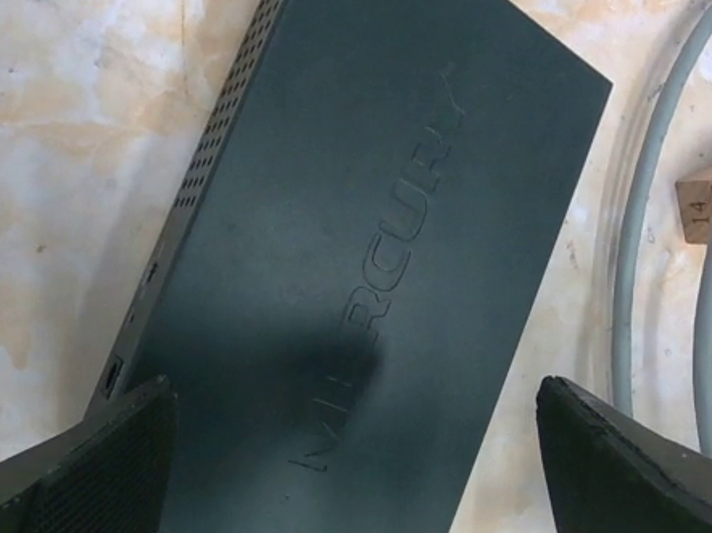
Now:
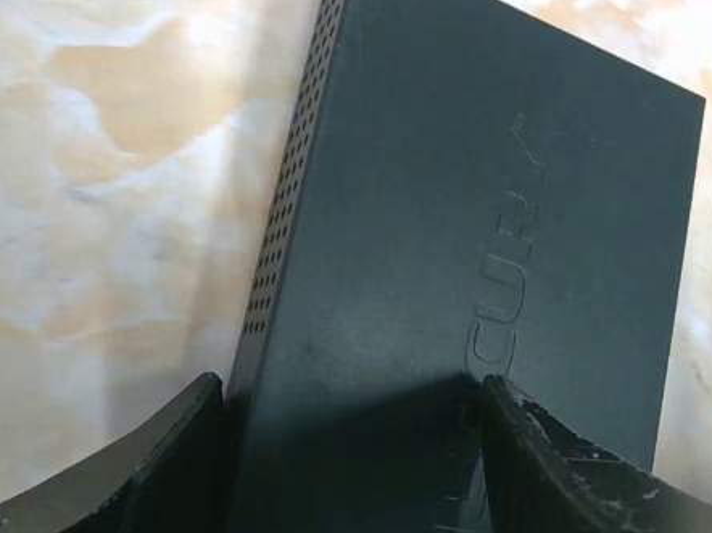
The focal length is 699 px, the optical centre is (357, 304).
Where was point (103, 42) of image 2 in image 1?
out of view
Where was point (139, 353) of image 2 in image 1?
[75, 149]
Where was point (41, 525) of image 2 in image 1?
on the gripper
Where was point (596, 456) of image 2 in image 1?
on the gripper
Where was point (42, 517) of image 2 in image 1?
on the gripper
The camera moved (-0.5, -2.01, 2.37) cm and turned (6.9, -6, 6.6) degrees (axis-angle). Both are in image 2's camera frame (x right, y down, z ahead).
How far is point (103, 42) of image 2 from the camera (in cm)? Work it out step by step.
Same point in image 1: out of view, so can't triangulate
Estimated depth ≈ 15.0 cm
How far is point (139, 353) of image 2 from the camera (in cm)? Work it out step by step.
Same point in image 1: (75, 149)
Lens distortion: small
Corrected for the turn = (75, 149) rotated by (-6.9, 6, -6.6) degrees = (150, 267)
Parallax in y = 267 − 353 = -86 px
Pixels from centre = 267 − 304 = -37 px
Depth = (focal length × move down − pixels from centre × move ahead) ÷ parallax = (699 × (-2.01) − (-37) × 2.37) ÷ (-86) = (-1404.99 − (-87.69)) ÷ (-86) = -1317.3 ÷ (-86) = 15.3 cm
